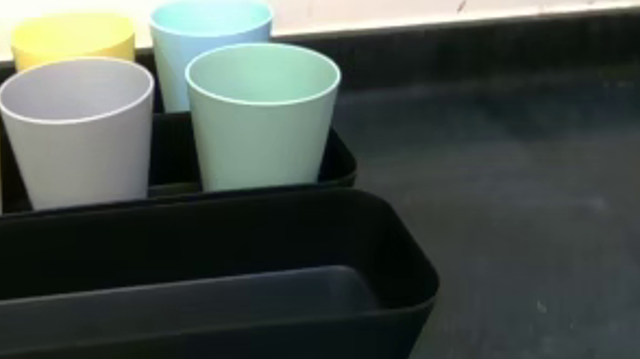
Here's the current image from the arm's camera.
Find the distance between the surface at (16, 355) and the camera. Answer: 9.4 inches
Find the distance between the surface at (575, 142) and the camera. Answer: 20.1 inches
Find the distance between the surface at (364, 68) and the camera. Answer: 22.1 inches
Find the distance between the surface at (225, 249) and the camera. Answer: 13.5 inches
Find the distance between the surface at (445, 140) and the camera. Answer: 20.0 inches
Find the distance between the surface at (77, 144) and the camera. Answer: 12.3 inches
